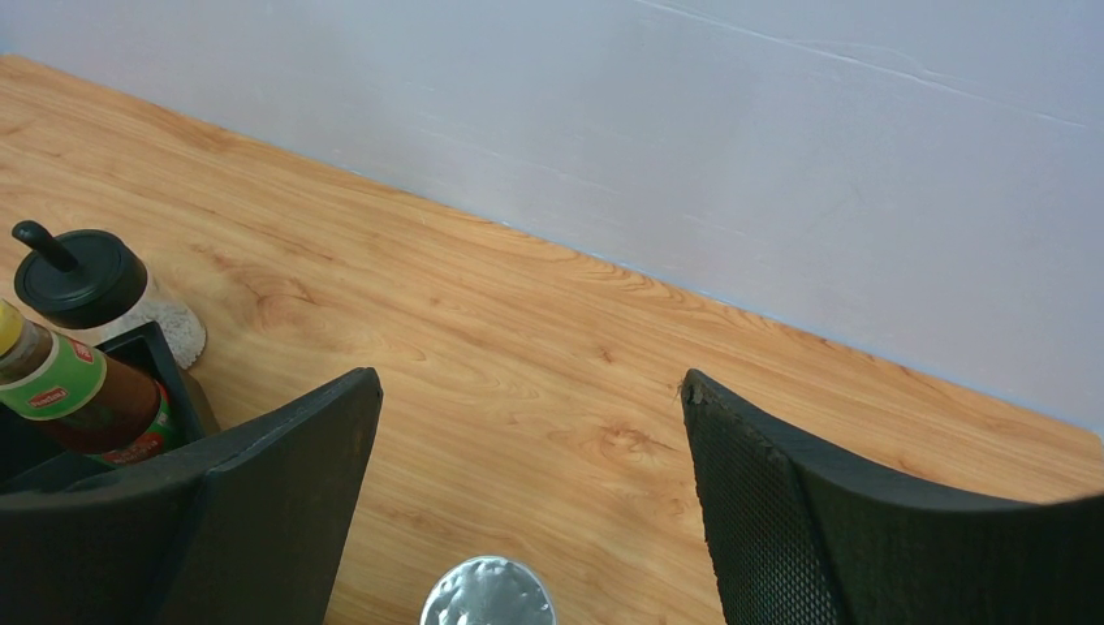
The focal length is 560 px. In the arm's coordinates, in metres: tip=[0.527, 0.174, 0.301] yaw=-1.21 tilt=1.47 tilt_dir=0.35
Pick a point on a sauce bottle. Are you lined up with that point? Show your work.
Sauce bottle: pixel (90, 400)
Going straight down, the gripper lands at: (505, 566)
Offset right in the image ≈ -0.217 m
Offset up in the image ≈ 0.052 m
Image right, in the arm's axes = (cos(yaw), sin(yaw)) = (cos(-1.21), sin(-1.21)) = (0.353, -0.936)
Image up, in the arm's axes = (-sin(yaw), cos(yaw)) = (0.936, 0.353)
Move = offset right · image right + offset up · image up = -0.217 · (0.353, -0.936) + 0.052 · (0.936, 0.353) = (-0.028, 0.221) m
New position = tip + move = (0.527, 0.174) + (-0.028, 0.221) = (0.499, 0.395) m
Length of the move = √((-0.028)² + 0.221²) = 0.223 m
Lined up (within 0.02 m)? 0.223 ≥ 0.02, so no
